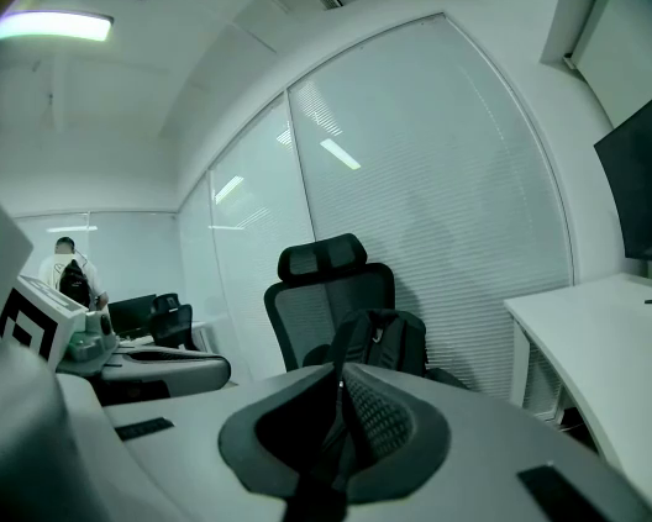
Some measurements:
Question: what depth is the bag at (x=384, y=338) at
[cm] Digits only.
Answer: 53.9

Question: Which is nearer to the camera, would you say: the spot at (x=389, y=228) or the spot at (x=293, y=164)?
Answer: spot at (x=389, y=228)

